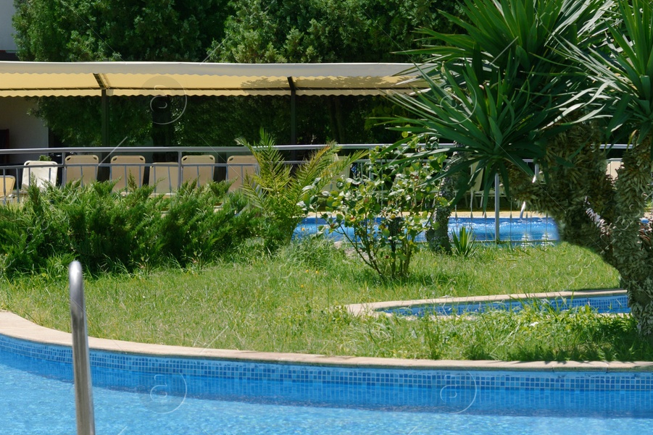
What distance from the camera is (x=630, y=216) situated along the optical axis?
865 centimetres

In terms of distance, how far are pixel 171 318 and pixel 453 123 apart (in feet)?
9.68

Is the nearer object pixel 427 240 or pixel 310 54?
pixel 427 240

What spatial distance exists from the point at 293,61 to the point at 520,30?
17986 mm

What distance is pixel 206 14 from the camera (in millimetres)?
29571

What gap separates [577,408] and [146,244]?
607cm

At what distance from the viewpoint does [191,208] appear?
13.3m

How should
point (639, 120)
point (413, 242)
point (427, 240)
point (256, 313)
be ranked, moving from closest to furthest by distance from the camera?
point (639, 120) → point (256, 313) → point (413, 242) → point (427, 240)

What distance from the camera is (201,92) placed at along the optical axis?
2385 cm

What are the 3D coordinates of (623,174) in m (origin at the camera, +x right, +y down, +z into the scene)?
(2.00, -0.29, 8.59)

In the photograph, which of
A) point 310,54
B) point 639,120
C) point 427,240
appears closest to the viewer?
point 639,120

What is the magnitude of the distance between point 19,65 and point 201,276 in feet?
32.2

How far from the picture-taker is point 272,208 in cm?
1420

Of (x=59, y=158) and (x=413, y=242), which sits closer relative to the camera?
(x=413, y=242)

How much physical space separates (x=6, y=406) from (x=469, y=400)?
10.1 feet

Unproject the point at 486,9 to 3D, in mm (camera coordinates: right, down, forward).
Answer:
(1049, -1367, 8369)

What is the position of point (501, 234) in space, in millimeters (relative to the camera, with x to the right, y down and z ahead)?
(2379, 237, 17271)

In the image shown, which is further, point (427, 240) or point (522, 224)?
point (522, 224)

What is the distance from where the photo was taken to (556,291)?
11263 millimetres

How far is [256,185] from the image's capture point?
15360mm

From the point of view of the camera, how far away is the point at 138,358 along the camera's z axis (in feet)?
28.0

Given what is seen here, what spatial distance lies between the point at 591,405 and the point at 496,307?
2590 millimetres

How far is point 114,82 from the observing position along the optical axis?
75.5ft
